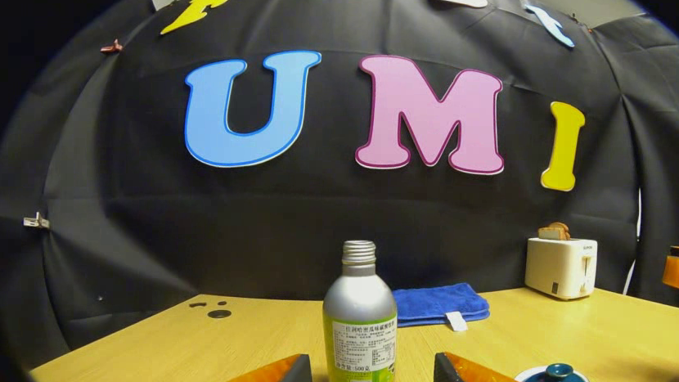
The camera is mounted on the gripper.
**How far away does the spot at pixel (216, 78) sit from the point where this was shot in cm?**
about 53.3 centimetres

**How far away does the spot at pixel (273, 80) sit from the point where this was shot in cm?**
about 53.5 centimetres

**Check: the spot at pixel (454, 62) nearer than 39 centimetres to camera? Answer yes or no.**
no

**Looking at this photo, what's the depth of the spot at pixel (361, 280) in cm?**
about 18.2 centimetres

